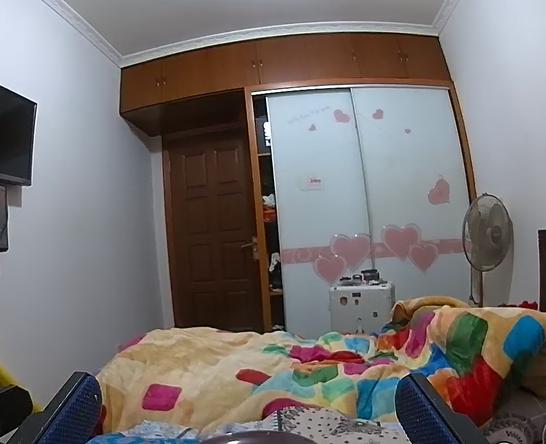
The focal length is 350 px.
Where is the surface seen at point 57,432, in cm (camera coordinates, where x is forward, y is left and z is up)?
(6.8, 5.8, -5.4)

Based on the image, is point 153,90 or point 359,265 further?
point 153,90

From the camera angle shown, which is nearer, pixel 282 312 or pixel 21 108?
pixel 21 108

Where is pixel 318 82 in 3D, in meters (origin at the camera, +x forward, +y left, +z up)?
(2.329, -0.326, 0.991)

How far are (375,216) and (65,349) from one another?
2027mm

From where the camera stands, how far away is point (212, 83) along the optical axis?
2.41 m

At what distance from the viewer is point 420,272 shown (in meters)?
2.15

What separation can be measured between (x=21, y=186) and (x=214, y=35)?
5.912ft

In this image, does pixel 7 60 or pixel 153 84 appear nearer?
pixel 7 60

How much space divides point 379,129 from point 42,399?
8.426ft

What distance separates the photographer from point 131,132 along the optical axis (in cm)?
267.2

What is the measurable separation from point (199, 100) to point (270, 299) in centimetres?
153.9

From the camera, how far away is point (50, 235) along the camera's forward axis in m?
1.56

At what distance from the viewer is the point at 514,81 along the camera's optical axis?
1.46 m

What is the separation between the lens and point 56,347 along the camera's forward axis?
1.45 m

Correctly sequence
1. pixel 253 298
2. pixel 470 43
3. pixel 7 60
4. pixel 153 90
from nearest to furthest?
pixel 7 60 < pixel 470 43 < pixel 153 90 < pixel 253 298

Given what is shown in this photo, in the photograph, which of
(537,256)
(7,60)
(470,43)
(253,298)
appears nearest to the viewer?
(7,60)

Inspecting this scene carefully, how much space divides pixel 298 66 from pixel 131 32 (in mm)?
1244

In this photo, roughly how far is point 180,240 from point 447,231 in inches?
84.13

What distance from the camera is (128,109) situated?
8.080ft

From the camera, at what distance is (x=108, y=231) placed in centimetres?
216.8

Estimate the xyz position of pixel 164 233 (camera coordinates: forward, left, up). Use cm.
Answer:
(297.1, 94.7, -8.7)

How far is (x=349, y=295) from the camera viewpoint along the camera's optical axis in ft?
6.11
